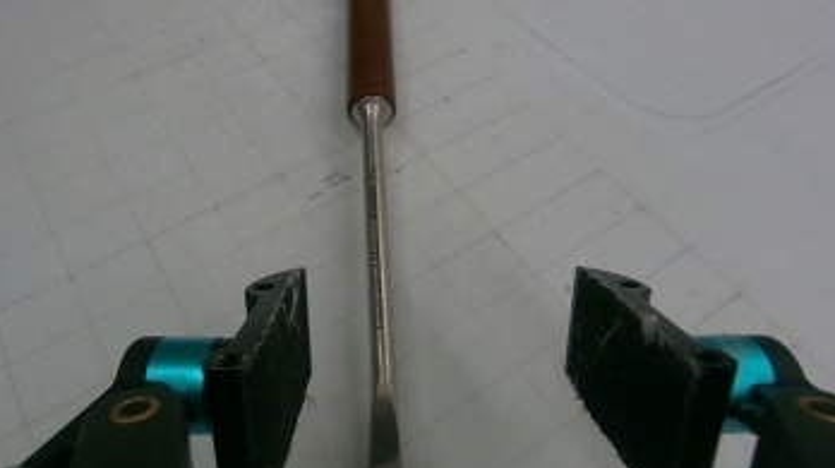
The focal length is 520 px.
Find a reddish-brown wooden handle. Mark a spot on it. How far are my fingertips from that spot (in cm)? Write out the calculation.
Where the fingertips would meet: pixel (427, 317), depth: about 11.2 cm
Reddish-brown wooden handle: pixel (370, 44), depth: about 19.2 cm
Forward = object depth - fingertip depth = 19.2 - 11.2 = 8.0 cm
Right of the fingertips: about -1.4 cm
Down from the fingertips: about -9.6 cm
Straight-line distance = sqrt(forward^2 + right^2 + down^2) = sqrt(8.0^2 + (-1.4)^2 + (-9.6)^2) = 12.6 cm
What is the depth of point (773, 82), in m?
0.204
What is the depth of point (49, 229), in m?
0.169
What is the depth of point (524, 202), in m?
0.174
